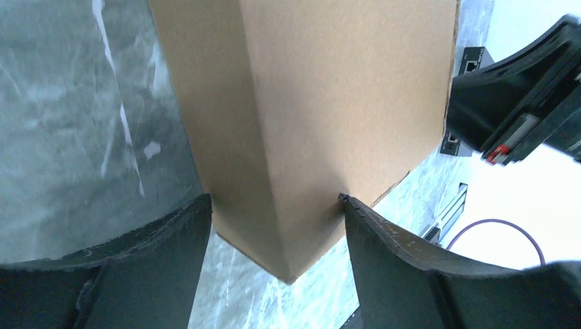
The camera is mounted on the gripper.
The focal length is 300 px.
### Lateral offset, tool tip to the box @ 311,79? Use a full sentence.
The horizontal offset in the image from the tool tip to the box @ 311,79 is 1.4 cm to the right.

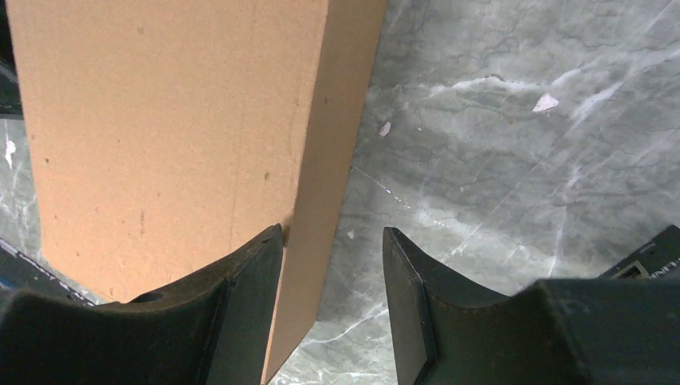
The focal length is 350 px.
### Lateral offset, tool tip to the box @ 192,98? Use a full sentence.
The horizontal offset in the image from the tool tip to the box @ 192,98 is 6.2 cm to the left.

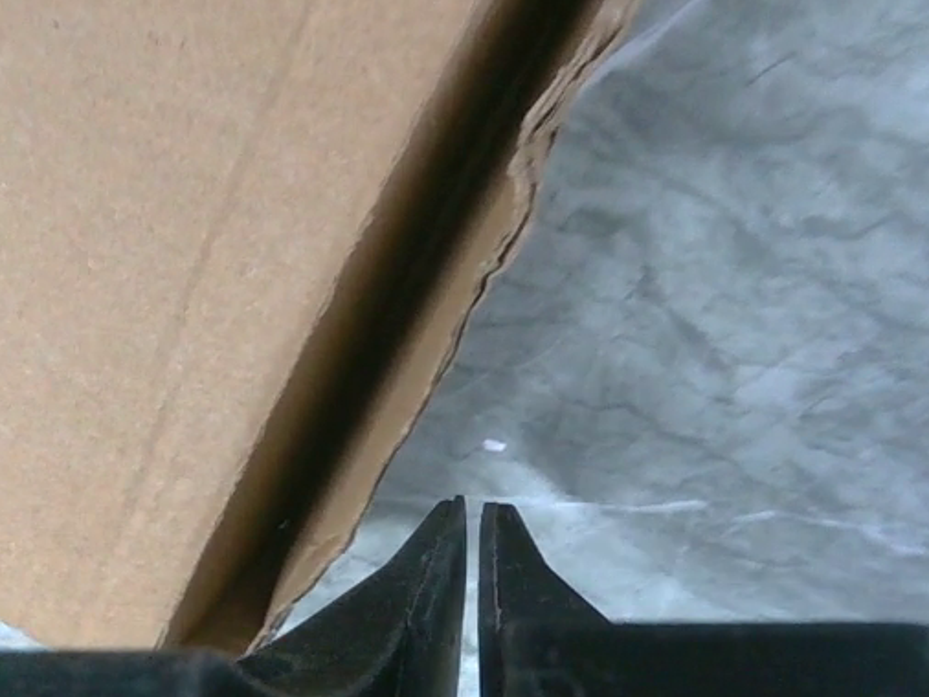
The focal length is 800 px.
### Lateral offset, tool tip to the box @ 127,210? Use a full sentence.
The horizontal offset in the image from the tool tip to the box @ 127,210 is 4.4 cm to the left.

